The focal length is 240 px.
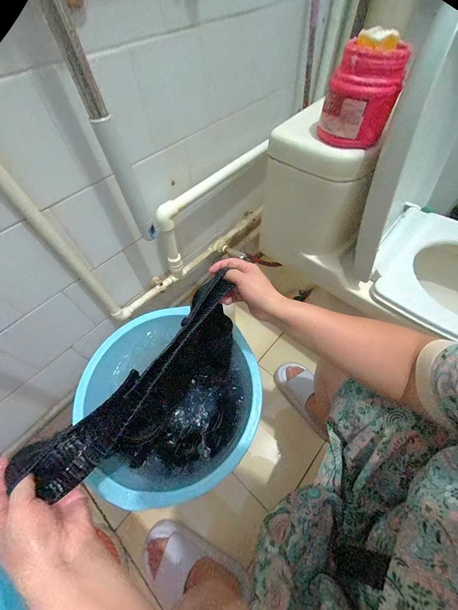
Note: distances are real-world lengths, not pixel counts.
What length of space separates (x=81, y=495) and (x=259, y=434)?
0.581 m

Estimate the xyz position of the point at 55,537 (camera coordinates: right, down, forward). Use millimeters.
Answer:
(-158, 211, 222)

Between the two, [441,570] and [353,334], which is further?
[353,334]

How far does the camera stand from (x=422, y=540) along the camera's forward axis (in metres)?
0.232

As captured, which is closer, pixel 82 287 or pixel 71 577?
pixel 71 577

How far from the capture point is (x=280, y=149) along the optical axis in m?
0.444

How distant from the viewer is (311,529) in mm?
367

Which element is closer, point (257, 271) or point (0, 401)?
point (257, 271)

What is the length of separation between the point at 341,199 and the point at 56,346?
0.690 metres

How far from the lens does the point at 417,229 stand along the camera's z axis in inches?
24.86

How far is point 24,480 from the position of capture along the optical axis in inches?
9.62

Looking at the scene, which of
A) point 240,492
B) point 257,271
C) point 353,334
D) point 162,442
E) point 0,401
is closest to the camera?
point 353,334

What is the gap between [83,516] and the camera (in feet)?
0.805

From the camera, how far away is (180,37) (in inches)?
17.16

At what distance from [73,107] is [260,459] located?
887 millimetres

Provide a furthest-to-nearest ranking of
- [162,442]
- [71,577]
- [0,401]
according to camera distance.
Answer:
[0,401], [162,442], [71,577]

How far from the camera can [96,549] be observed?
0.757ft

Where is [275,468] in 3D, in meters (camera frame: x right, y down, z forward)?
(0.134, 0.473, 0.708)

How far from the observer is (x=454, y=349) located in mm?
277

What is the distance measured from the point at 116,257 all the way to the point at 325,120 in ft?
1.584

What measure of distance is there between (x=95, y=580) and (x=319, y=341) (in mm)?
343

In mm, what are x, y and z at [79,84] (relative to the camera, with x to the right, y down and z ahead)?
(-181, -267, 296)

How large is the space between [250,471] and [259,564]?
388mm
